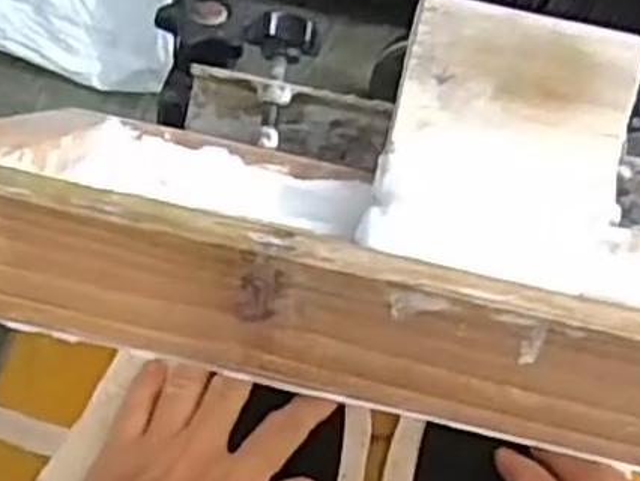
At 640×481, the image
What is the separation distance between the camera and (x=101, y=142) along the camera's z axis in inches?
17.83

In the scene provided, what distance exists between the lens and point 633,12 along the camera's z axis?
0.71 m

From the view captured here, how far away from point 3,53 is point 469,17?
350 mm

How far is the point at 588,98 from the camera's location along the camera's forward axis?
44.8 cm

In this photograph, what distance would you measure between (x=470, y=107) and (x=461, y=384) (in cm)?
23.5

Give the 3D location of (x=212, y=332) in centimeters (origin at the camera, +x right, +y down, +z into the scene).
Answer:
(-2.5, 2.1, 23.0)

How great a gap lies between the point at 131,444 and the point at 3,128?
150 millimetres

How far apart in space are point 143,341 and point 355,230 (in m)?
0.23

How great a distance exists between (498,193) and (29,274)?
0.26 m

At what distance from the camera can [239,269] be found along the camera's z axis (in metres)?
0.23

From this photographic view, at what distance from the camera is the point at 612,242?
0.46m

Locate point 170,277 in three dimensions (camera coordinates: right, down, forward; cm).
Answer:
(-3.4, 0.8, 22.8)

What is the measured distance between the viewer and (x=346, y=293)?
226 mm

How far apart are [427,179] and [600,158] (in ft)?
0.25

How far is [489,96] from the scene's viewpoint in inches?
17.56

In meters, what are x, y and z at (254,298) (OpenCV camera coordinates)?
(-0.015, 0.013, 0.227)

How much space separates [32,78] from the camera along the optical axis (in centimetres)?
65.7

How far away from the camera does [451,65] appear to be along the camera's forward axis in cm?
44.4
